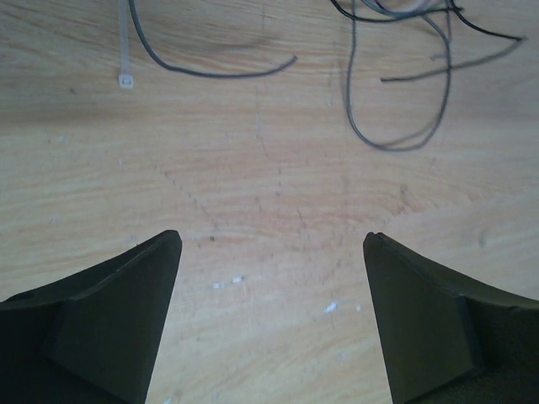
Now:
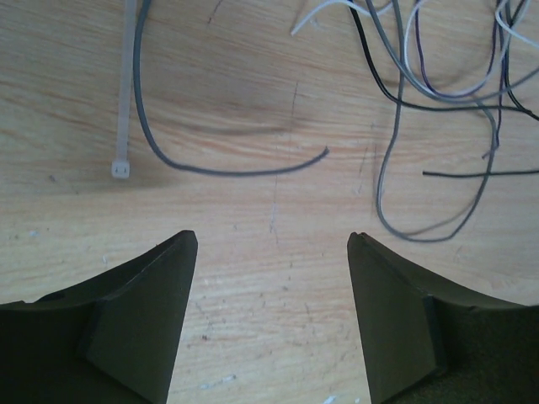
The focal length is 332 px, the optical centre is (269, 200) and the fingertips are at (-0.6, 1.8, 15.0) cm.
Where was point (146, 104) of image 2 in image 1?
[142, 26]
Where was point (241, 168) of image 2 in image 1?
[224, 73]
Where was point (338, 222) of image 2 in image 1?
[317, 133]
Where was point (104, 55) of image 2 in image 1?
out of view
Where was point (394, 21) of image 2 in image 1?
out of view
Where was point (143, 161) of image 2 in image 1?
[144, 75]
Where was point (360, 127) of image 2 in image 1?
[323, 45]
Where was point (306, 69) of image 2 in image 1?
out of view
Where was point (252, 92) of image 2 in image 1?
[226, 14]
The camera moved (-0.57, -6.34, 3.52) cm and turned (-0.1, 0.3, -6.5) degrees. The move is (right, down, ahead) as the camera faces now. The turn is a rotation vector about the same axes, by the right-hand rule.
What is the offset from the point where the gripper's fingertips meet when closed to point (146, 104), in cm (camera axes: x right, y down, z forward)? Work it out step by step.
Match in image 1: (142, 26)
Lens distortion: small
With the camera's turn undone = (142, 26) rotated by (0.1, -0.3, 6.5) degrees = (161, 12)
Parallax in y = 12 - 104 = -92 px
Pixels from centre = 12 - 200 = -188 px
Depth = (focal length * move down - pixels from centre * move ahead) / parallax = (332 * (-6.34) - (-188) * 3.52) / (-92) = (-2104.88 - (-661.76)) / (-92) = -1443.12 / (-92) = 15.7 cm
Right of the camera = (x - centre x) * depth / focal length = (146 - 269) * 15.7 / 332 = -5.8 cm
Down from the camera = (y - centre y) * depth / focal length = (104 - 200) * 15.7 / 332 = -4.5 cm
From the fingertips = (right, down, depth) - fingertips = (-5.8, -4.5, 15.7) - (-0.6, 1.8, 15.0) = (-5.2, -6.3, 0.7) cm
Between the fingers? no
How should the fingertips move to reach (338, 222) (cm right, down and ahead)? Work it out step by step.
Match in image 1: (317, 133)
Lens distortion: small
With the camera's turn undone = (317, 133) rotated by (0.1, -0.3, 6.5) degrees = (323, 138)
Parallax in y = 138 - 222 = -84 px
Pixels from centre = 138 - 200 = -62 px
Depth = (focal length * move down - pixels from centre * move ahead) / parallax = (332 * (-6.34) - (-62) * 3.52) / (-84) = (-2104.88 - (-218.24)) / (-84) = -1886.64 / (-84) = 22.5 cm
Right of the camera = (x - centre x) * depth / focal length = (338 - 269) * 22.5 / 332 = 4.7 cm
Down from the camera = (y - centre y) * depth / focal length = (222 - 200) * 22.5 / 332 = 1.5 cm
From the fingertips = (right, down, depth) - fingertips = (4.7, 1.5, 22.5) - (-0.6, 1.8, 15.0) = (5.3, -0.3, 7.5) cm
Between the fingers? no
